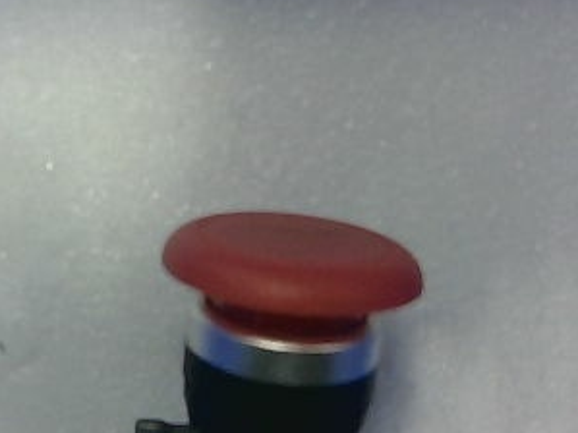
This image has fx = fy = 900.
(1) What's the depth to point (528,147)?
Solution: The distance between the lens and point (528,147) is 6.6 inches.
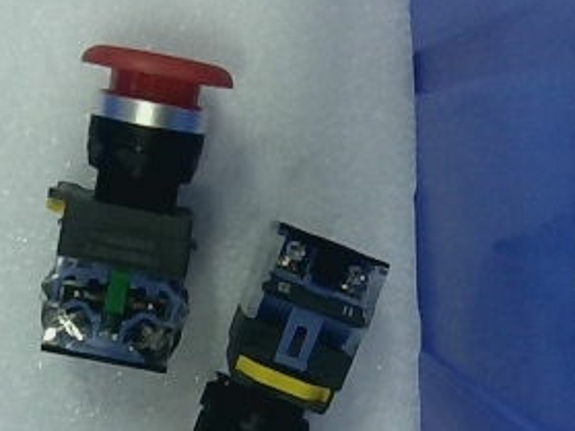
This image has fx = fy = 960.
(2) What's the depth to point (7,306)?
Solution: The distance between the lens and point (7,306) is 10.2 inches.
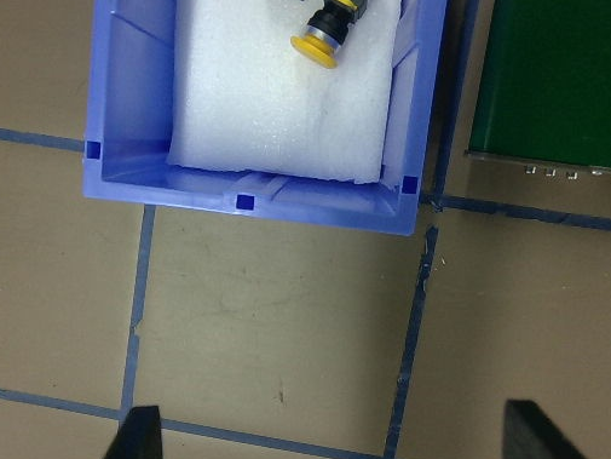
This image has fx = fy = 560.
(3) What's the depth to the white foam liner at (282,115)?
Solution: The distance between the lens and the white foam liner at (282,115) is 16.8 inches.
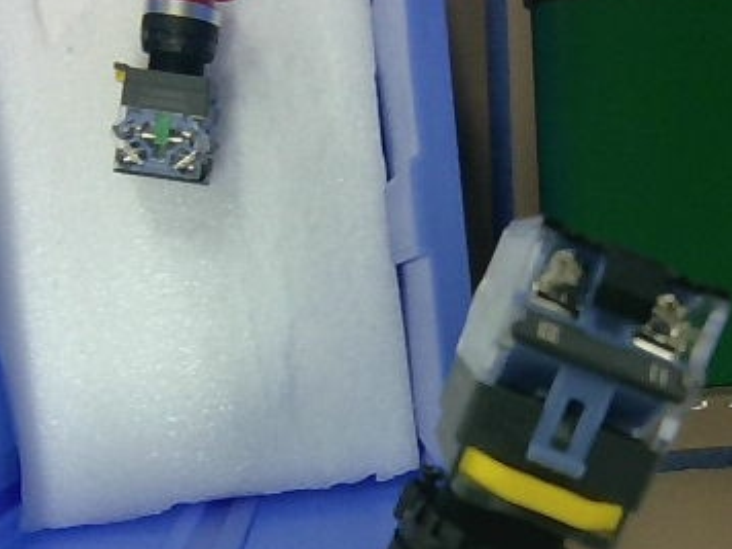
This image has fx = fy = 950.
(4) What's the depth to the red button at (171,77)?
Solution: The distance between the lens and the red button at (171,77) is 14.4 inches.
